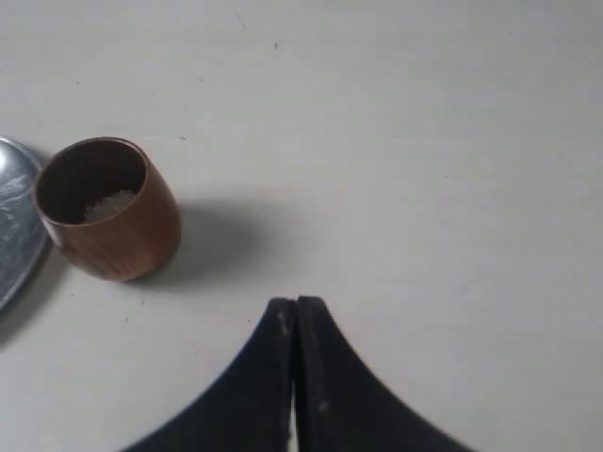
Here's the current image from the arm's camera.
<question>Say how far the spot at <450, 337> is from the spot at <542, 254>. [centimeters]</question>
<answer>approximately 9.4 centimeters</answer>
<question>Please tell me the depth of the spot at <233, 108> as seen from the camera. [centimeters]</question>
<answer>approximately 41.3 centimeters</answer>
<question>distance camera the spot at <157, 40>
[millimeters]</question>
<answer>approximately 469 millimeters</answer>
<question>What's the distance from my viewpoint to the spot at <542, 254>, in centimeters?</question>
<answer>approximately 32.7 centimeters</answer>
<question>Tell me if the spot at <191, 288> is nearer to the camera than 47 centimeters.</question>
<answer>yes</answer>
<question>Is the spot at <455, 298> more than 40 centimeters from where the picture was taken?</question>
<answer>no</answer>
